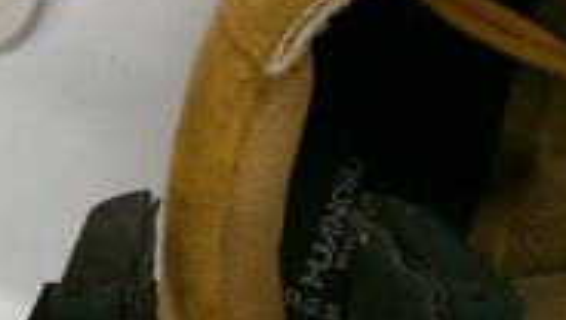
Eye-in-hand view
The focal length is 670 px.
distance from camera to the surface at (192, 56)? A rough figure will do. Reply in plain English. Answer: 25 cm, roughly.
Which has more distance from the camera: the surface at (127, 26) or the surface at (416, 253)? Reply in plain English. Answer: It's the surface at (127, 26).
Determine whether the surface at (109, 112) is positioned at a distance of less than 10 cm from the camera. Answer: no
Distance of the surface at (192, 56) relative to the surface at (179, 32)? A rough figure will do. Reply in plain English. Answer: Looks like 1 cm.
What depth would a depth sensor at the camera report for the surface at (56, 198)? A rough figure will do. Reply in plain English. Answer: The camera is 24 cm from the surface at (56, 198).
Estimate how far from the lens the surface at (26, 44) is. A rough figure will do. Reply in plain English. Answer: That's 24 cm.
